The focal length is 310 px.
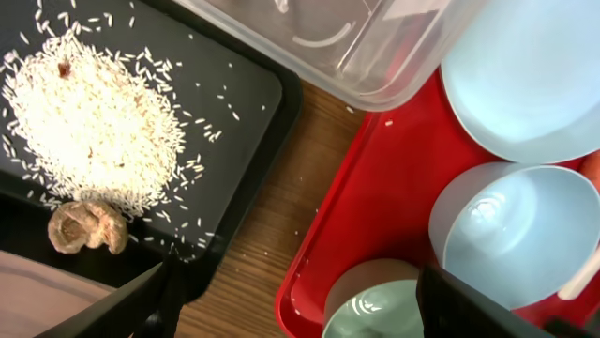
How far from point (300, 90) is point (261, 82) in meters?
0.03

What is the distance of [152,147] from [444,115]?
21.5 cm

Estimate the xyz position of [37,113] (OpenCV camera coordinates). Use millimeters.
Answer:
(-174, -37, 198)

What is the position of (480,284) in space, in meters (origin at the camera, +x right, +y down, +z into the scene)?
(0.152, 0.097, 0.256)

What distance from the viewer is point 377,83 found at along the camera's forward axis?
12.5cm

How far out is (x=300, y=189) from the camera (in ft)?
0.79

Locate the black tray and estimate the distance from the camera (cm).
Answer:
(253, 102), 21.4 cm

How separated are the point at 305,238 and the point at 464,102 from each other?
16.1 centimetres

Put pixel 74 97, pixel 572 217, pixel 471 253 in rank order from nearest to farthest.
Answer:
pixel 74 97 < pixel 572 217 < pixel 471 253

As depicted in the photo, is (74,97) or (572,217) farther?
(572,217)

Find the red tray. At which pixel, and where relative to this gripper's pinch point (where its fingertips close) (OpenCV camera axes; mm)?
(375,216), offset (63, 5, 157)

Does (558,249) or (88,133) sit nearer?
(88,133)

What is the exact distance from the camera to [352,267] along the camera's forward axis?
26.7cm

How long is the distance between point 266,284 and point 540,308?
0.28 meters

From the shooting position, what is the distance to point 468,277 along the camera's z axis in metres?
0.26

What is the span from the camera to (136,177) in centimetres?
21.8

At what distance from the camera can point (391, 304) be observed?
0.26 meters

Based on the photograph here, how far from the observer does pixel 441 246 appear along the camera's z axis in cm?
22.0

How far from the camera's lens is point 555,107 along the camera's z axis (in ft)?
0.76
